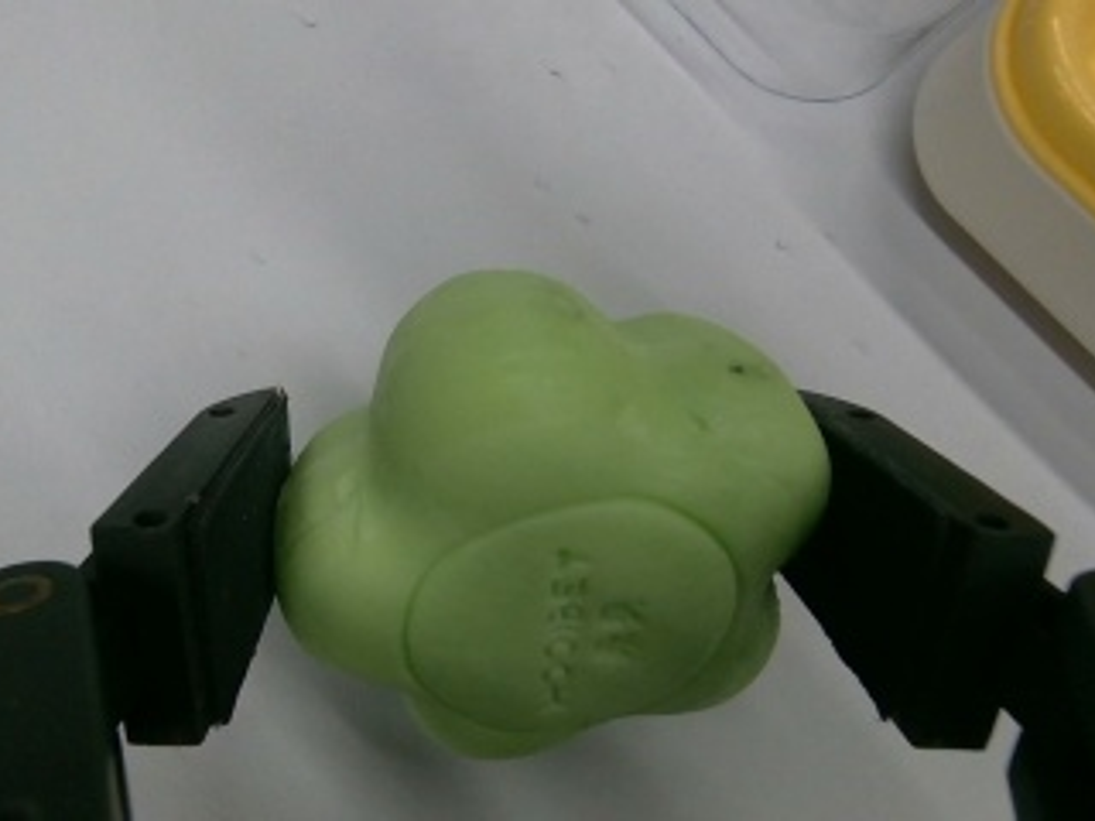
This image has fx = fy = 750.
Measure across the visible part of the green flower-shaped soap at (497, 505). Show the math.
Actual size: about 5.4 cm
Edge pixels: (317, 441), (775, 605)
Size in pixels = sqrt((775 - 317)^2 + (605 - 441)^2) = 486 px
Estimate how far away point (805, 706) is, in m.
0.126
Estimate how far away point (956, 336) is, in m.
0.137
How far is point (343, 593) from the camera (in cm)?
7.6
